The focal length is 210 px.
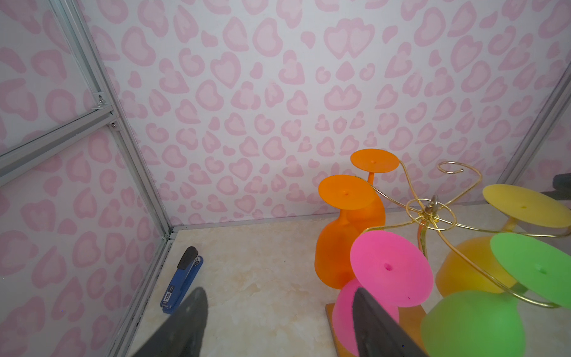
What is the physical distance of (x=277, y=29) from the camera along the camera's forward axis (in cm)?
48.7

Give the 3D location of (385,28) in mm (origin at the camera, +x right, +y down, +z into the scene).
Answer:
(238, -333, 509)

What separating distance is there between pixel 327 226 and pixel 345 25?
0.442m

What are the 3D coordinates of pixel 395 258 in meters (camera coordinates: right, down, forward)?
(0.114, 0.078, 0.221)

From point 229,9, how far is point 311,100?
271 millimetres

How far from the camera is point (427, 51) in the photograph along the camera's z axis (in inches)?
21.31

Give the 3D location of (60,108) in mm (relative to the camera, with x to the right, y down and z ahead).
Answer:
(-454, -133, 402)

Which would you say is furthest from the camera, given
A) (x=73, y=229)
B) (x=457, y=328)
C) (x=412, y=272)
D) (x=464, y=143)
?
(x=464, y=143)

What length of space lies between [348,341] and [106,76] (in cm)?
70.3

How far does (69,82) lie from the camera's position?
0.423m

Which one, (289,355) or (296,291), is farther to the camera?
(296,291)

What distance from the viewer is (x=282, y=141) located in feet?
2.048

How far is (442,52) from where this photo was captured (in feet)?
1.788

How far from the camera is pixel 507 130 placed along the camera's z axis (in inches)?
26.31

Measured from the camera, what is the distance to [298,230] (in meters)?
0.692

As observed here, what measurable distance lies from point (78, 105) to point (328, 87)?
1.921ft

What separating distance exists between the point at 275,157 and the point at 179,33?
0.371 metres

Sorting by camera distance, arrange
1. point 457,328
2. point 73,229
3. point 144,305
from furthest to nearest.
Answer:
1. point 144,305
2. point 73,229
3. point 457,328

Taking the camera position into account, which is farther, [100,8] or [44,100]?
[100,8]

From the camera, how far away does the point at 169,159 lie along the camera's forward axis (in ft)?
2.020

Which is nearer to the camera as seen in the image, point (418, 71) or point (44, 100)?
point (44, 100)

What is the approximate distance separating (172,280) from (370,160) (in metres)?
0.529

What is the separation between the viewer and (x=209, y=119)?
56.9 cm
